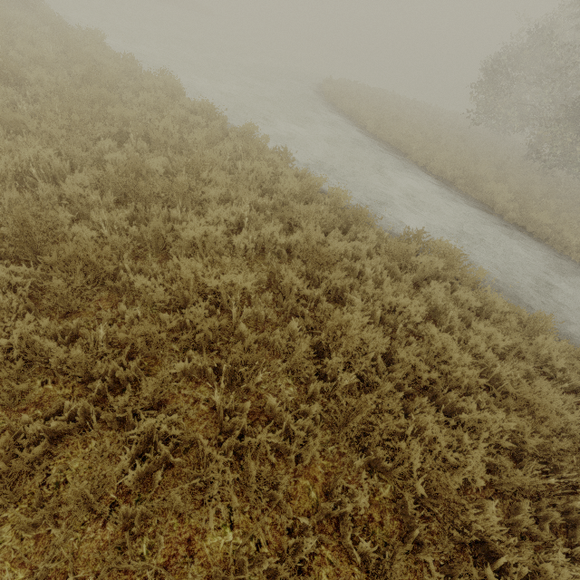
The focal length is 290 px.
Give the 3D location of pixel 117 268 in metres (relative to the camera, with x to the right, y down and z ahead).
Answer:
(-2.29, -0.28, 3.85)

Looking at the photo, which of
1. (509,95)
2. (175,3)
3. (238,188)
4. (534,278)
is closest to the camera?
(238,188)

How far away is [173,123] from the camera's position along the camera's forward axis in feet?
24.6

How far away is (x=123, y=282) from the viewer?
374cm

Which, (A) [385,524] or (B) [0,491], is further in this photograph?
(A) [385,524]

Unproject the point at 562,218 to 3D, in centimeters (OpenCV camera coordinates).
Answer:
(1137, -297, 1211)

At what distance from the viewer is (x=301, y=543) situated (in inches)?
94.4

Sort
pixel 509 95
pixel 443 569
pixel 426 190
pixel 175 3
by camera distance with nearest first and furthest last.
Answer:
1. pixel 443 569
2. pixel 426 190
3. pixel 509 95
4. pixel 175 3

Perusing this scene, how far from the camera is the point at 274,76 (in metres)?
19.8

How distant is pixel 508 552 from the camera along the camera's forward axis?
8.35 feet

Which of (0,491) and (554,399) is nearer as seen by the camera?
(0,491)

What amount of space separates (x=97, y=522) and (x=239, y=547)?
1.13 m

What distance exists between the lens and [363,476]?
108 inches

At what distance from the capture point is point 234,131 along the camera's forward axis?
28.1 ft

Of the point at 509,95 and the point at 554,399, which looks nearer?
the point at 554,399

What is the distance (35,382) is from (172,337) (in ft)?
4.23

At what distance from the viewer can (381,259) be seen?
5.59 meters

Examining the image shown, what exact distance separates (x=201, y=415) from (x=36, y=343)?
1.74 m

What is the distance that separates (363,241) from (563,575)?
4.78 meters

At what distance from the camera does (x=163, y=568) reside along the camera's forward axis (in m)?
2.11
